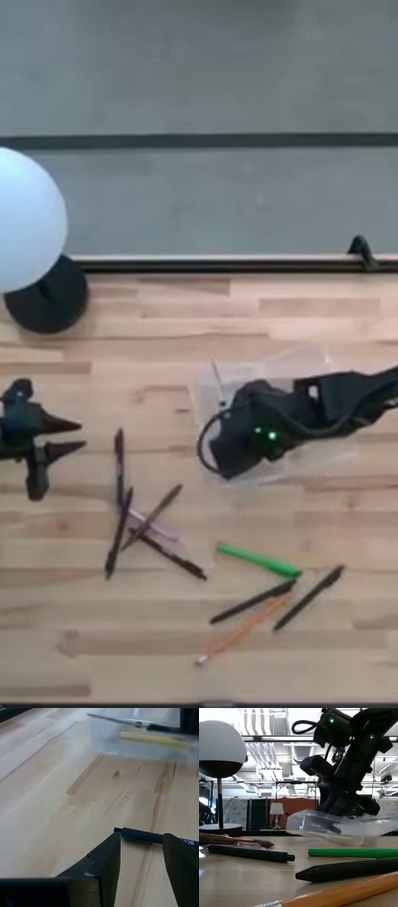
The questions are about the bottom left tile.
Straight-line range from the fingertips to the dark pen located at <140, 836>: 83 mm.
